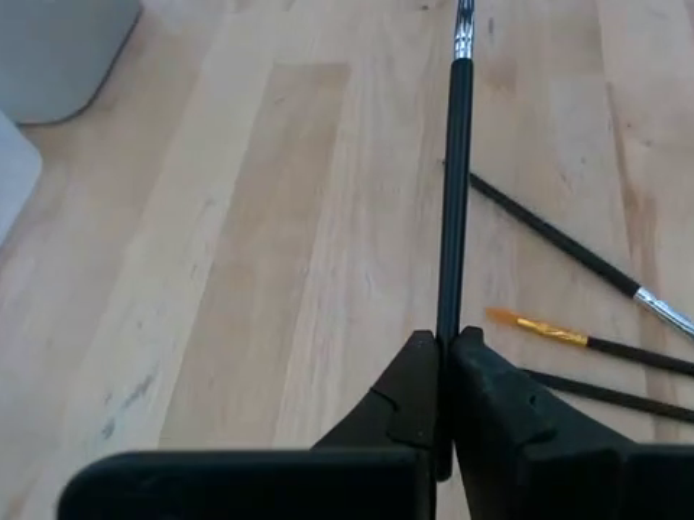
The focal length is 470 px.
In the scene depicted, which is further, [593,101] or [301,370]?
[593,101]

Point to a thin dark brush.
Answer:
[456, 172]

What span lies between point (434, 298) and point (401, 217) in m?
0.044

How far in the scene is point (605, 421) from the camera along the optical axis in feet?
0.543

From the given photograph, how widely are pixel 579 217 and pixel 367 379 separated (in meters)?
0.119

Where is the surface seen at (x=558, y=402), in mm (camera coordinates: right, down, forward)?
(32, 21, 67)

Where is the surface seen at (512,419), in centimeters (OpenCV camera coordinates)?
(2.3, 2.2, 6.2)

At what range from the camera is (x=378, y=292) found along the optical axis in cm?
20.8

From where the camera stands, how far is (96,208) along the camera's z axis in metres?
0.264

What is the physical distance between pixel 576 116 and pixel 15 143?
0.295 meters

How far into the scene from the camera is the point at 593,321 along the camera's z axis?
0.597 feet

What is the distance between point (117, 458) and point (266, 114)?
0.839ft

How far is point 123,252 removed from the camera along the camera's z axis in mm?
247

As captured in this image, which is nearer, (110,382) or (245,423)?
(245,423)

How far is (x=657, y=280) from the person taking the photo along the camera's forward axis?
0.601 ft

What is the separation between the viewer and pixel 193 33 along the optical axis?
32.0cm

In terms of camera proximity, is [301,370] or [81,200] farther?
[81,200]

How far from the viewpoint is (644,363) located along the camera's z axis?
0.170 metres
